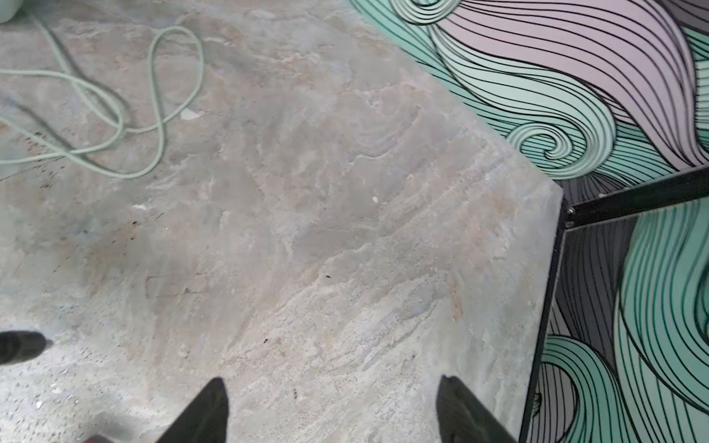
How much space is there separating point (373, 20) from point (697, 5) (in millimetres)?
388

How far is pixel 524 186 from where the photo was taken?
0.568 m

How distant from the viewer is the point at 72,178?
28.6 centimetres

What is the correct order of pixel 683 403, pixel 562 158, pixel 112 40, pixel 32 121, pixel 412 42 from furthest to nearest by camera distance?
pixel 562 158
pixel 412 42
pixel 683 403
pixel 112 40
pixel 32 121

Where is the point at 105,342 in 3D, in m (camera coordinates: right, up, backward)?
(-0.224, -0.101, -0.270)

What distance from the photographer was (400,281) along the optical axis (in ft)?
1.369

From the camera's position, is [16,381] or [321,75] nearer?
[16,381]

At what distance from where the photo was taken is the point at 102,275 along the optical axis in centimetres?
28.0

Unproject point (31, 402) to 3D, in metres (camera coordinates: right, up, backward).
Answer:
(-0.262, -0.137, -0.241)

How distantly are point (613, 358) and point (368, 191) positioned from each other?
0.408 meters

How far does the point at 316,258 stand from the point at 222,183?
0.135 metres

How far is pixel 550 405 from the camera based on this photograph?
0.503 m

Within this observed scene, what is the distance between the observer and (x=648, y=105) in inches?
18.27

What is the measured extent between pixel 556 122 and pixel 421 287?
1.159 feet

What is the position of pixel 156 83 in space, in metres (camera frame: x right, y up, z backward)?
(-0.225, 0.147, -0.341)

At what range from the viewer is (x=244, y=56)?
39.7 centimetres

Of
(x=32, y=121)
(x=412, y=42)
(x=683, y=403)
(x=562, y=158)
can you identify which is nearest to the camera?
(x=32, y=121)

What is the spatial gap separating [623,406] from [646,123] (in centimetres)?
36.7

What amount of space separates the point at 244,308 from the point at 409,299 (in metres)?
0.206

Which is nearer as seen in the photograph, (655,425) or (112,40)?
(112,40)

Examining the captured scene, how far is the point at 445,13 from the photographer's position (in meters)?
0.481

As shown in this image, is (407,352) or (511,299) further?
(511,299)

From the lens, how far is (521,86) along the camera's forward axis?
0.518 metres
